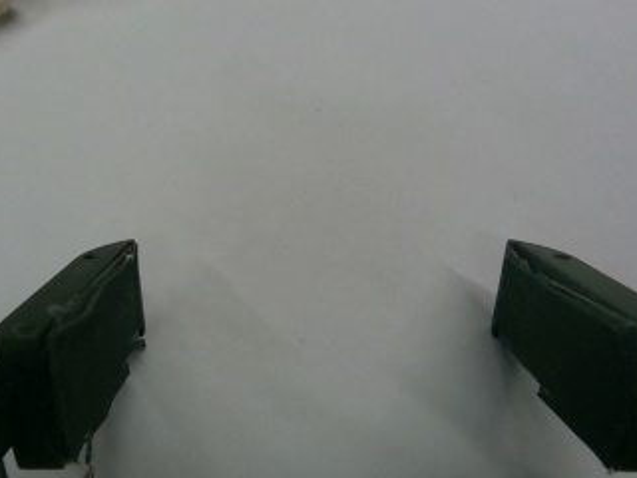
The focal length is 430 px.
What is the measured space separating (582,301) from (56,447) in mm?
84

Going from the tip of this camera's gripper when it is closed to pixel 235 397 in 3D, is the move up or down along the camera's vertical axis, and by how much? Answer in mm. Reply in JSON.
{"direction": "down", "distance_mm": 28}

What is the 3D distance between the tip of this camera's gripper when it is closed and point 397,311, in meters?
0.023

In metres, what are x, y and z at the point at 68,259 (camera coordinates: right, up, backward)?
(-0.066, -0.006, -0.109)

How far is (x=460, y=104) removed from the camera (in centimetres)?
14.7

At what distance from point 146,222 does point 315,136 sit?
5.7cm

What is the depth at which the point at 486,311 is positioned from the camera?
0.114 m

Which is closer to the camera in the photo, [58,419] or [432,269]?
[58,419]

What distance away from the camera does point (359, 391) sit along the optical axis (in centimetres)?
10.2

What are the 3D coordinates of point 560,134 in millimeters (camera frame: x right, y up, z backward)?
(77, 34, -145)

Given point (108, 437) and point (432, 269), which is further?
point (432, 269)

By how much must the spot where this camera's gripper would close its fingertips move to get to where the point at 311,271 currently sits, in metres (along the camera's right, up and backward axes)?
(-0.001, 0.000, -0.002)

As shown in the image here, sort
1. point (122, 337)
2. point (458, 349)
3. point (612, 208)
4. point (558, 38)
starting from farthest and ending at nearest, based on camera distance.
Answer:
point (558, 38)
point (612, 208)
point (458, 349)
point (122, 337)

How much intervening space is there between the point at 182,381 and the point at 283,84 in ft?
0.323

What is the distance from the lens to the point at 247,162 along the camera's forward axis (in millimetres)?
128

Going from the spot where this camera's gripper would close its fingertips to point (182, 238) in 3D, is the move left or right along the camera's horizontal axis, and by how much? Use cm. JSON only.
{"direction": "left", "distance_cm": 3.6}

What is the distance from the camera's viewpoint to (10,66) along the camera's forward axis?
5.49 inches

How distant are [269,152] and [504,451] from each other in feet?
0.320

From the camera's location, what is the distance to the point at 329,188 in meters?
0.127

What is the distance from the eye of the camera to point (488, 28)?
168 millimetres

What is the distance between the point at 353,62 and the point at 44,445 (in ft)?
0.459

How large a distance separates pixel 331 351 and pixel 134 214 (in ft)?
0.216

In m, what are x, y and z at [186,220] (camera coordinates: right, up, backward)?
(-0.037, 0.005, -0.118)

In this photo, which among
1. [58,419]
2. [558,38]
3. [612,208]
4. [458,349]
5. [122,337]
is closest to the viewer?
[58,419]

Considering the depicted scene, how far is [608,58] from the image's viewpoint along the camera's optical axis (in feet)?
0.535

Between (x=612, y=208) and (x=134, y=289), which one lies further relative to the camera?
(x=612, y=208)

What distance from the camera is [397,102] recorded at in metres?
0.144
